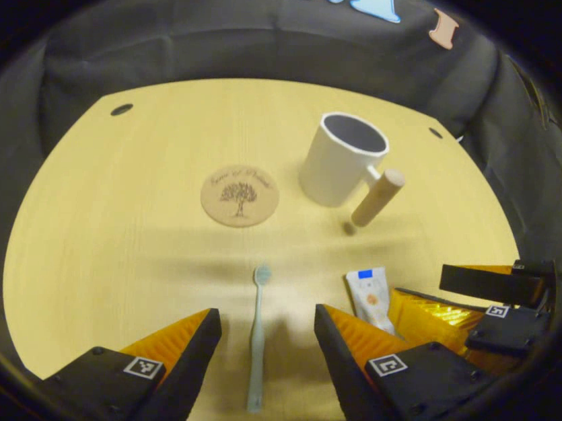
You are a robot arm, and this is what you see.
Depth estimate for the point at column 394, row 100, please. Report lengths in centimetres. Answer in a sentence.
From the look of it, the point at column 394, row 100 is 67.4 cm from the camera.
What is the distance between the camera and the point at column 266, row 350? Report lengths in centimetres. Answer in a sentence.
The camera sees the point at column 266, row 350 at a depth of 16.8 cm.
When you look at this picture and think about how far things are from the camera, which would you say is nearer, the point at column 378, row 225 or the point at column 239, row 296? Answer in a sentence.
Of the point at column 378, row 225 and the point at column 239, row 296, the shallower in depth is the point at column 239, row 296.
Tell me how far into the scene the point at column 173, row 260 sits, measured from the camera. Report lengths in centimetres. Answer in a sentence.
The point at column 173, row 260 has a depth from the camera of 20.4 cm.
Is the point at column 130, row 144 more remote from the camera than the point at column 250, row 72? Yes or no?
No.
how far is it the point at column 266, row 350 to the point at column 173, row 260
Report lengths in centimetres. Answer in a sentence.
The 3D distance between the point at column 266, row 350 and the point at column 173, row 260 comes to 14.4 cm.
